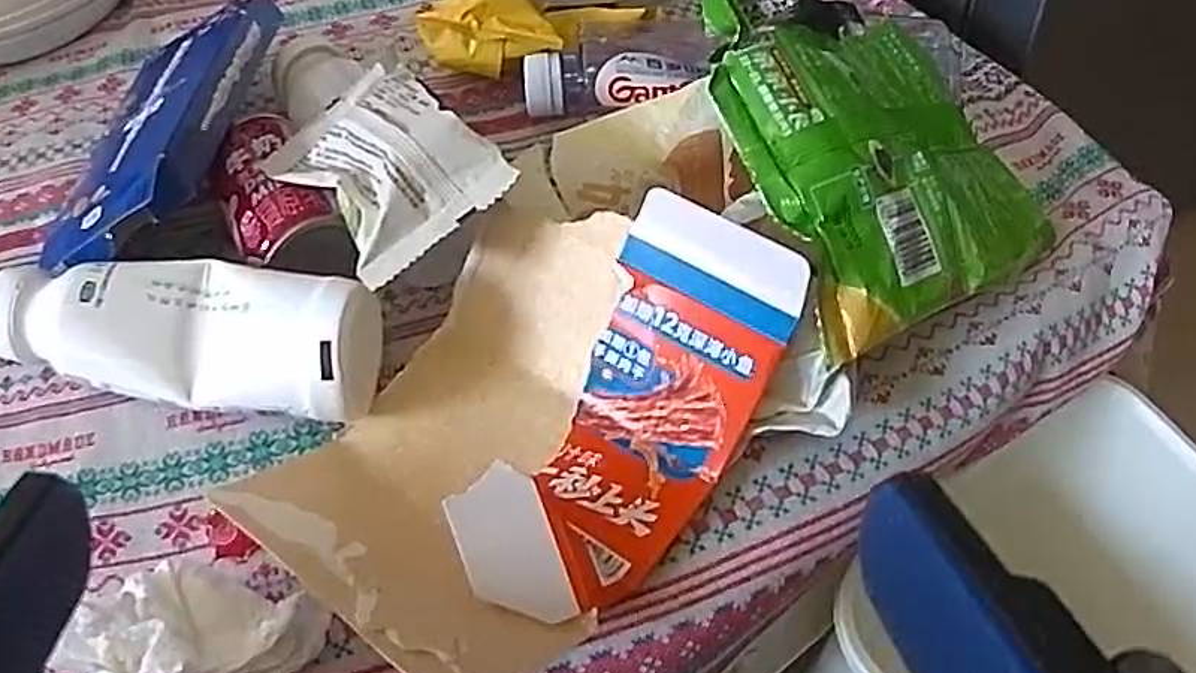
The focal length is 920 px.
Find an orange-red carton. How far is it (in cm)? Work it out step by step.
Location: (655, 406)
Opposite edges: (509, 609), (751, 232)
Size in pixels = √((751 − 509)² + (609 − 232)²) = 448 px
Actual size ≈ 14.3 cm
Depth = focal length × actual size / size in pixels = 920 × 14.3 / 448 = 29.4 cm
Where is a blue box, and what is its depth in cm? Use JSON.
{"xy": [169, 136], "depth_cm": 36.5}
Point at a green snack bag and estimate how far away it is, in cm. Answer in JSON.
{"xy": [879, 166], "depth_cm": 30.7}
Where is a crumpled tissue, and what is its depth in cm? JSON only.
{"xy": [192, 652], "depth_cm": 22.6}
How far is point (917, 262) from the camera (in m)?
0.30
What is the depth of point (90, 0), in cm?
54.1
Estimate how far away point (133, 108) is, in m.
0.44
